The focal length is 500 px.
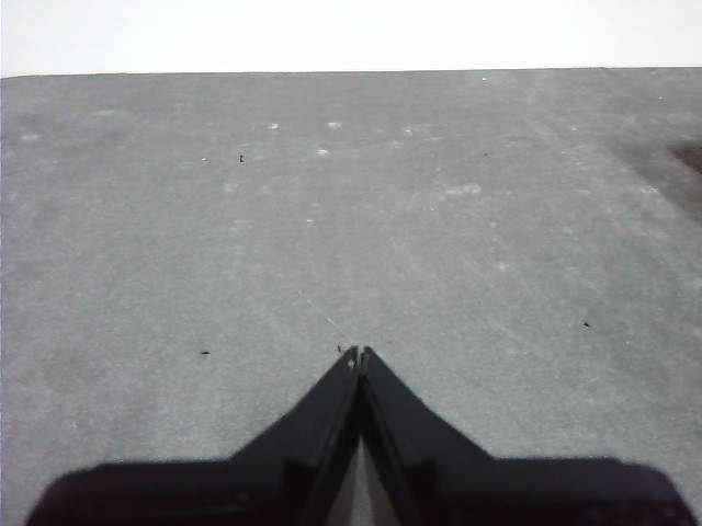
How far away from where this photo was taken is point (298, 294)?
1.013 ft

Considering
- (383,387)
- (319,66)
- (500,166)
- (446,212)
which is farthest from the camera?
(319,66)

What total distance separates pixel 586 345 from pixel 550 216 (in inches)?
5.66

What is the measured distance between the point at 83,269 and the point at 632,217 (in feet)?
1.319

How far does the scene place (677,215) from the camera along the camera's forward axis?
0.399 meters

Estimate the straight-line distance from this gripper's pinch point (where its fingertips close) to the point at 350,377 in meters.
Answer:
0.023

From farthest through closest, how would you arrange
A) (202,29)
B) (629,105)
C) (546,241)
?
1. (202,29)
2. (629,105)
3. (546,241)

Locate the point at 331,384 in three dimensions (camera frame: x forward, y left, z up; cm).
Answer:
(10.7, 0.6, -2.6)

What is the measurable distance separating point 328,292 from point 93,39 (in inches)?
21.61

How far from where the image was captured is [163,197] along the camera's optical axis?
1.316 feet

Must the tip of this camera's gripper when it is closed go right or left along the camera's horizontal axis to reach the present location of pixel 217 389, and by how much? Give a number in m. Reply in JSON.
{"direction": "left", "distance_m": 0.070}

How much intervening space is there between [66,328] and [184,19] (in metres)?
0.503

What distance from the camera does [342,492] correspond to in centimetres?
10.2

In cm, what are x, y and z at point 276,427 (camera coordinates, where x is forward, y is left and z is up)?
(8.9, 1.5, -2.9)

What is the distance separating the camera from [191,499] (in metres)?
0.052

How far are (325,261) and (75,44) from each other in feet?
1.747

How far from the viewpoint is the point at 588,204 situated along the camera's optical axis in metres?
0.411

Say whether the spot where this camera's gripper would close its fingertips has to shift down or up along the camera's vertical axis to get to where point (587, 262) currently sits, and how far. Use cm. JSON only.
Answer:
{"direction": "up", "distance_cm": 2.8}

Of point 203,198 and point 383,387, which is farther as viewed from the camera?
point 203,198

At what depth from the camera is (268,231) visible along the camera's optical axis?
366 mm

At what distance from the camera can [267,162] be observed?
45.9 centimetres

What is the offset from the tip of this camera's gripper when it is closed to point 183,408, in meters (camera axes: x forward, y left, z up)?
(0.107, 0.084, -0.043)

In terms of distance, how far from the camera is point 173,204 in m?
0.394

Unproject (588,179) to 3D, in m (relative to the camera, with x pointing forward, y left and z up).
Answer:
(0.448, -0.205, 0.076)

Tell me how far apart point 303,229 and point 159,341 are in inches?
5.30

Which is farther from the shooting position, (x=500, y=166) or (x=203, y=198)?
(x=500, y=166)
